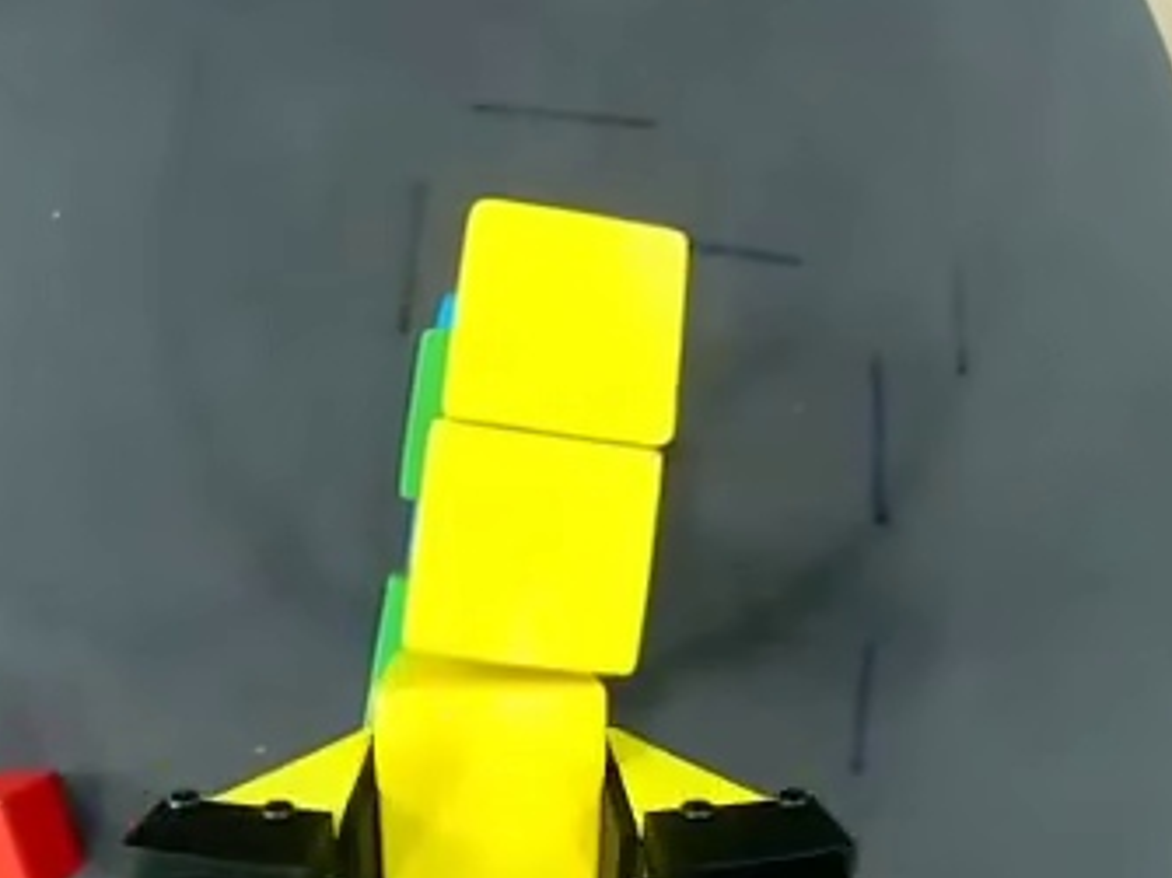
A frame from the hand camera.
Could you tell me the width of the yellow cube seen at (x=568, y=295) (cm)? 3.0 cm
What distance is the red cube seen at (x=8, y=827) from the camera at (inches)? 5.4 in
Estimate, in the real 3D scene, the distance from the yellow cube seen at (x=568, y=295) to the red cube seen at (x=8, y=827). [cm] 18.1 cm
